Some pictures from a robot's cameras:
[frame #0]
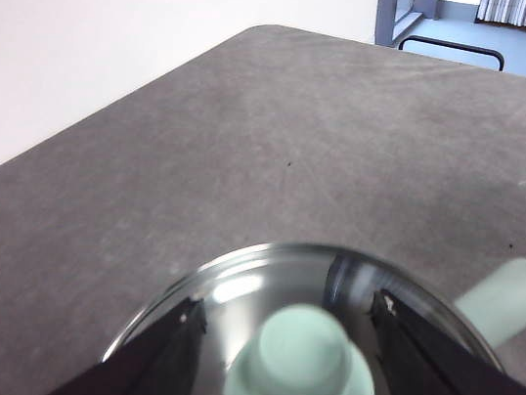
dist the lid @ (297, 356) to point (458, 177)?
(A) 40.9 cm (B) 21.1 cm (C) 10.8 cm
(A)
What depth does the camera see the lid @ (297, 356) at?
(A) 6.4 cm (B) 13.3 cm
(B)
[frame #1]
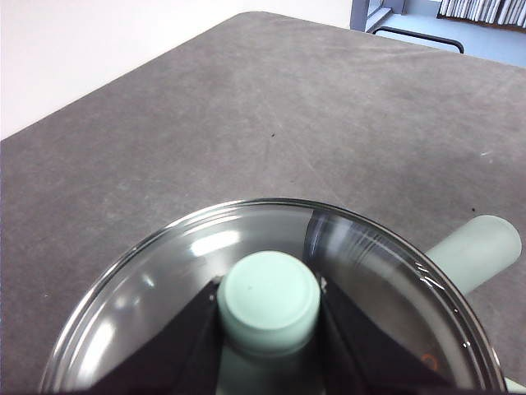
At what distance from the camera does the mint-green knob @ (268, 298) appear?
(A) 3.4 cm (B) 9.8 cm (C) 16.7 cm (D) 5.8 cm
(B)
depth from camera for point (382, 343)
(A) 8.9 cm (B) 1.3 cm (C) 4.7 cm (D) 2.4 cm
(A)
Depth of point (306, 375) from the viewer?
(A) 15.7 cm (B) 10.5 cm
(B)
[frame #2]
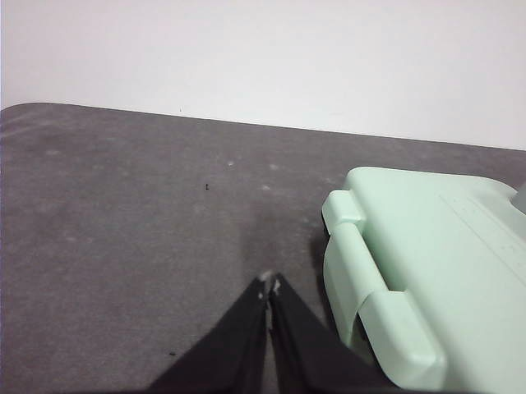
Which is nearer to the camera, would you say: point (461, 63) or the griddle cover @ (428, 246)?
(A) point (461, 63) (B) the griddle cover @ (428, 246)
(B)
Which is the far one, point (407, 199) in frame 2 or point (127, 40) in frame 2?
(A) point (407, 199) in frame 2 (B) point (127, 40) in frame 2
(B)
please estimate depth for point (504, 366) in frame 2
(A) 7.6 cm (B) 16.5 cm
(B)
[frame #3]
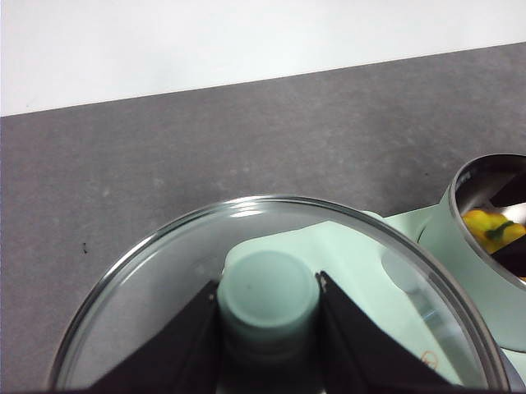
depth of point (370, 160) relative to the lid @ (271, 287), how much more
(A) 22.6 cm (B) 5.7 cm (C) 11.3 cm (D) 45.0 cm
(D)
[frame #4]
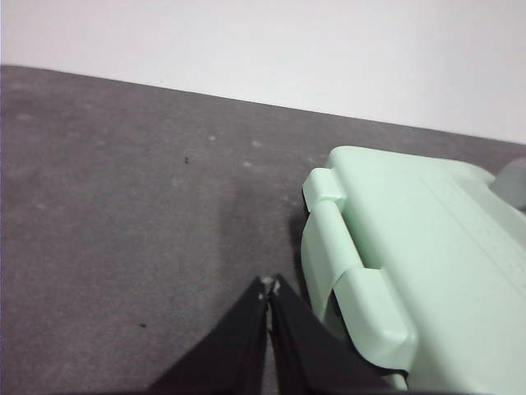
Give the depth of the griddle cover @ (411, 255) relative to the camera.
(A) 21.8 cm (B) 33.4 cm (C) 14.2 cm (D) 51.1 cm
(A)
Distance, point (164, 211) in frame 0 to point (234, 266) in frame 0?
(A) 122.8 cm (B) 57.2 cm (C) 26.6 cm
(C)
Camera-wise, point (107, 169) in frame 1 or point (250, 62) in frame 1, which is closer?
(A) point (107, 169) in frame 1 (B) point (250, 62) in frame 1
(A)
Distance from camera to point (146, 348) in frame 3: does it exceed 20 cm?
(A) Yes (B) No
(B)
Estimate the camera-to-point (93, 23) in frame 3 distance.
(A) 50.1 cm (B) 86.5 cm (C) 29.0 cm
(A)
